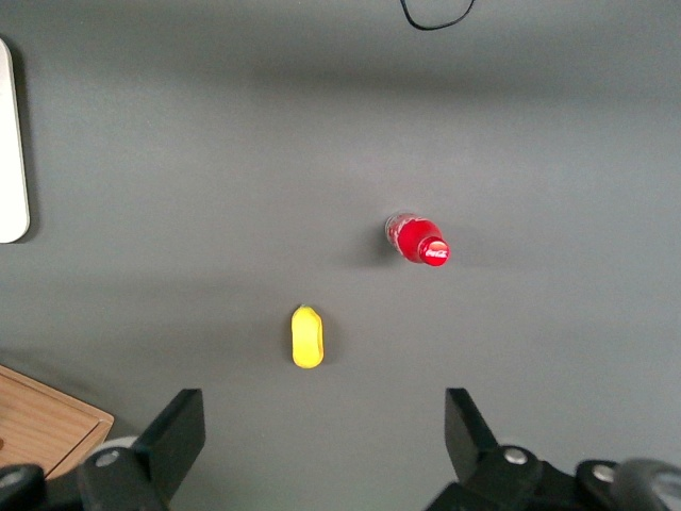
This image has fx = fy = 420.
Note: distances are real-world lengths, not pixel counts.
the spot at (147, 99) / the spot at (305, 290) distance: 327mm.
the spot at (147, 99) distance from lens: 551mm.
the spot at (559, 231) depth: 609mm.
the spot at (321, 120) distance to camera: 567mm.
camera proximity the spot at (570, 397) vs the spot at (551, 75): The spot at (551, 75).
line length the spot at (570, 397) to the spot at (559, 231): 269mm.
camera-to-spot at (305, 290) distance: 606mm.
